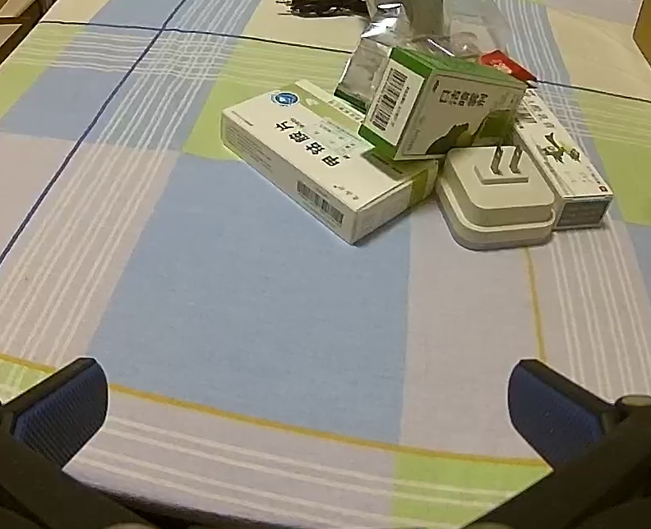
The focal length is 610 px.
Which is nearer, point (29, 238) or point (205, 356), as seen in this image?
point (205, 356)

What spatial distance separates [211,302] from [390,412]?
0.103m

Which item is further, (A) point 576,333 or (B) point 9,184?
(B) point 9,184

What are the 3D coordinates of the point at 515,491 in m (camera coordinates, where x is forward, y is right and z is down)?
(0.244, 0.082, 0.098)

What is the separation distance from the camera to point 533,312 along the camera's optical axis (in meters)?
0.313

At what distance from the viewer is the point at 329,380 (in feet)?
0.907

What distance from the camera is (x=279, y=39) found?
495 mm

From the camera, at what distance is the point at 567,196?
1.112ft

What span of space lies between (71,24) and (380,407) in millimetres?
444

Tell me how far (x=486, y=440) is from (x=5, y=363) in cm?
22.5

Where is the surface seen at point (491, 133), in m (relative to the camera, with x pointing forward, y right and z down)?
(0.381, 0.108, -0.083)

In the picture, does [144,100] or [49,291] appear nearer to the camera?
[49,291]

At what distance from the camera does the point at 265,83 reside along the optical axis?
0.446 metres

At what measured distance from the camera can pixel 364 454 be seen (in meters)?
0.252

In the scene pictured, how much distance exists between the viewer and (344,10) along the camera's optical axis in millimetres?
538

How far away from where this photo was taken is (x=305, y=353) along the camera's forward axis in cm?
28.6

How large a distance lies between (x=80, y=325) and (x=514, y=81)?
293 mm

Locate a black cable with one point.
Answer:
(321,6)
